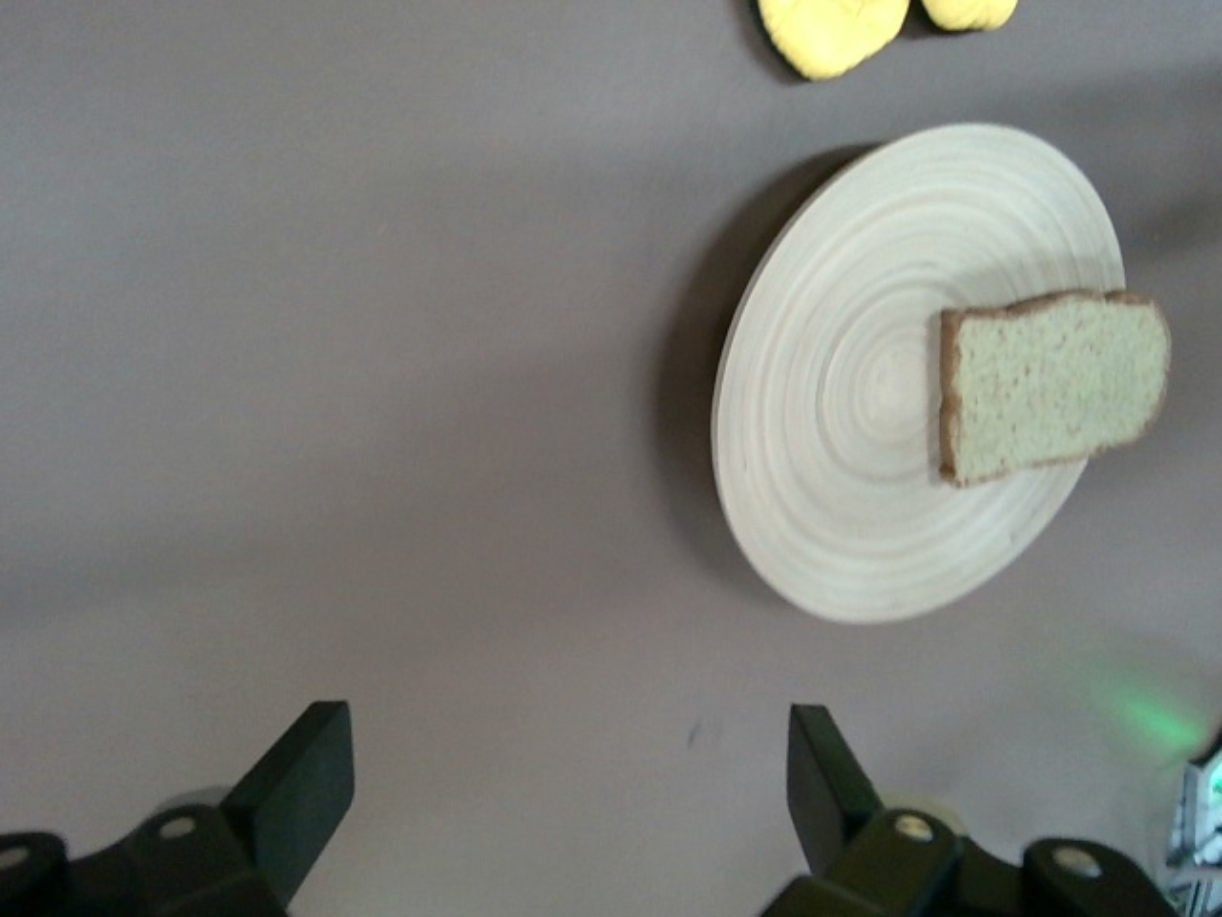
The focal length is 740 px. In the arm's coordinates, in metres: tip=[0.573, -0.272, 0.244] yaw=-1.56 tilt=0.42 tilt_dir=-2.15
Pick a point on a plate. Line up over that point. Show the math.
Plate: at (961, 214)
Going straight down, the gripper lands at: (430, 451)
Error right in the picture ≈ 0.308 m
Error up in the picture ≈ 0.113 m
Picture right, in the arm's axes = (cos(yaw), sin(yaw)) = (cos(-1.56), sin(-1.56)) = (0.011, -1.000)
Picture up, in the arm's axes = (-sin(yaw), cos(yaw)) = (1.000, 0.011)
Move = error right · picture right + error up · picture up = 0.308 · (0.011, -1.000) + 0.113 · (1.000, 0.011) = (0.116, -0.307) m
New position = tip + move = (0.573, -0.272) + (0.116, -0.307) = (0.689, -0.579) m
Length of the move = √(0.116² + (-0.307)²) = 0.328 m
Lined up before moving (within 0.02 m)? 0.328 ≥ 0.02, so no
